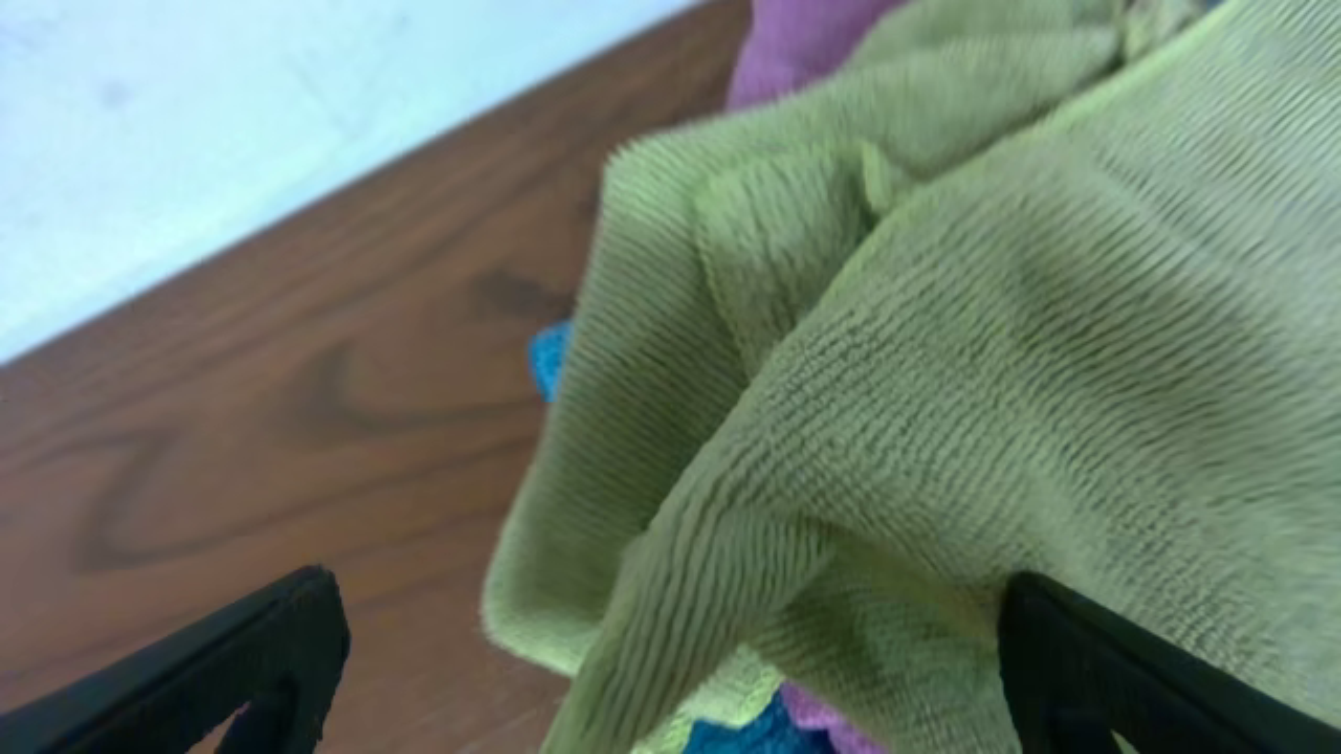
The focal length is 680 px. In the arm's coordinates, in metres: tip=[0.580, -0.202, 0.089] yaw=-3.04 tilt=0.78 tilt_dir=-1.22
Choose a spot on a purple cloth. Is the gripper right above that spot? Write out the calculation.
Purple cloth: pixel (799, 38)
Where the gripper would land: (663, 623)
Offset right in the image ≈ 0.025 m
Offset up in the image ≈ 0.123 m
Image right, in the arm's axes = (cos(yaw), sin(yaw)) = (cos(-3.04), sin(-3.04)) = (-0.995, -0.101)
Image up, in the arm's axes = (-sin(yaw), cos(yaw)) = (0.101, -0.995)
Move = offset right · image right + offset up · image up = 0.025 · (-0.995, -0.101) + 0.123 · (0.101, -0.995) = (-0.012, -0.125) m
Target = tip + move = (0.580, -0.202) + (-0.012, -0.125) = (0.568, -0.327) m
Length of the move = √((-0.012)² + (-0.125)²) = 0.126 m
Lined up (within 0.02 m)? 0.126 ≥ 0.02, so no
